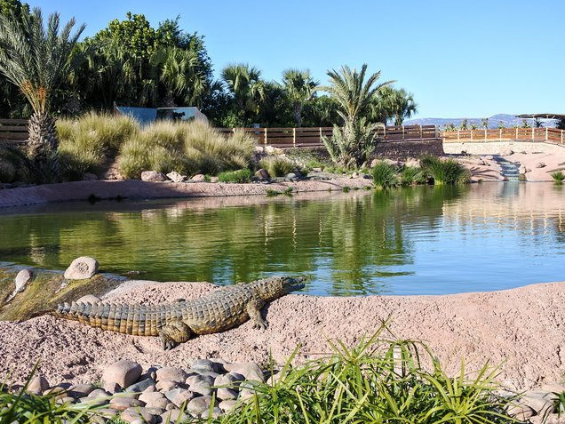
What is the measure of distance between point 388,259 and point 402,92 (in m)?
48.1

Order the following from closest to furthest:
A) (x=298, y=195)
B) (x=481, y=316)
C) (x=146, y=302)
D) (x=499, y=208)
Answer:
(x=481, y=316) < (x=146, y=302) < (x=499, y=208) < (x=298, y=195)

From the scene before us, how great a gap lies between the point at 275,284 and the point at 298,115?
3852 cm

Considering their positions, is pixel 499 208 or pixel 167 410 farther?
pixel 499 208

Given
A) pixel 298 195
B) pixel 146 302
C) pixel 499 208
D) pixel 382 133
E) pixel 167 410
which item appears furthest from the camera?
pixel 382 133

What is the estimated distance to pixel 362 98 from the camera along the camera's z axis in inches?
1256

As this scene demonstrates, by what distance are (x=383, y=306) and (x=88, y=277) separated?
3.62 metres

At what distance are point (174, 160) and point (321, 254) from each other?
1605 cm

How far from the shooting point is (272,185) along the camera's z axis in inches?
946

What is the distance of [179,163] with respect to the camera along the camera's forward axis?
2554 centimetres

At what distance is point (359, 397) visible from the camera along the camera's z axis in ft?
8.66

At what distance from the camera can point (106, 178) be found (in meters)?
24.7

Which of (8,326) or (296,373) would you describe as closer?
(296,373)

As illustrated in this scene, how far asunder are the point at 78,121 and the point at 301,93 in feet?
66.8

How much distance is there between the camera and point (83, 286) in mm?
7741

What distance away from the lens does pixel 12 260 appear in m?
9.82

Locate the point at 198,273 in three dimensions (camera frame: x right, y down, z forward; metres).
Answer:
(-1.09, 0.80, 8.93)

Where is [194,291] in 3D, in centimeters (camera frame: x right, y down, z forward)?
(-92, 83, 720)

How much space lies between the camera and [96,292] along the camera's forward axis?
300 inches

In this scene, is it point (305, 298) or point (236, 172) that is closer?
point (305, 298)

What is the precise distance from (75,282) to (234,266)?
2.29 meters

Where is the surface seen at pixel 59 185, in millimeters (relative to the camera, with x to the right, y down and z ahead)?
(-6782, -812, 20965)

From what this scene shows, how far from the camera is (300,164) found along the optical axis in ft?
105
